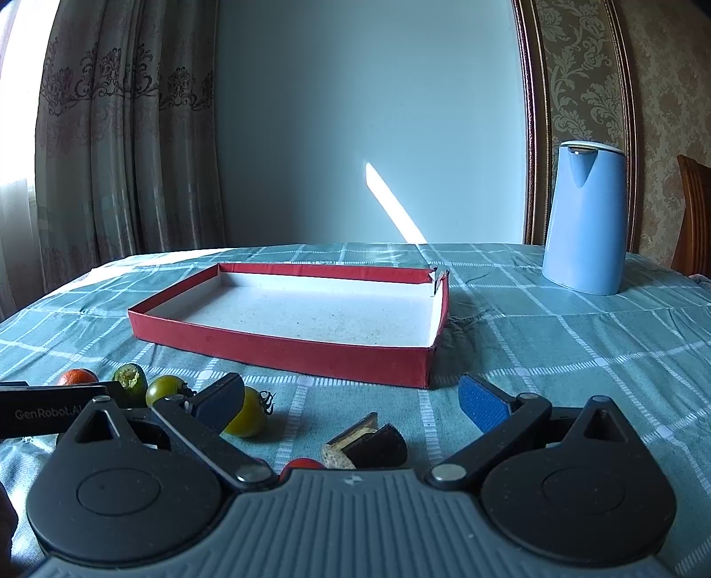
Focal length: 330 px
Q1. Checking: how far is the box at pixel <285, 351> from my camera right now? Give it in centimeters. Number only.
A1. 25.7

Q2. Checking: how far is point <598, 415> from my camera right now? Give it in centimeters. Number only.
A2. 7.0

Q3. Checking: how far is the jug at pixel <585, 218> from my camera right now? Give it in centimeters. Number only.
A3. 39.5

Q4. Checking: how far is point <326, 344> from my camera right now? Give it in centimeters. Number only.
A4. 24.2

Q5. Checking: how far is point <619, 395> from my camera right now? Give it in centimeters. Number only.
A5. 19.7

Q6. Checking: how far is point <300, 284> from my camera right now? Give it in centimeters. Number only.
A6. 44.1

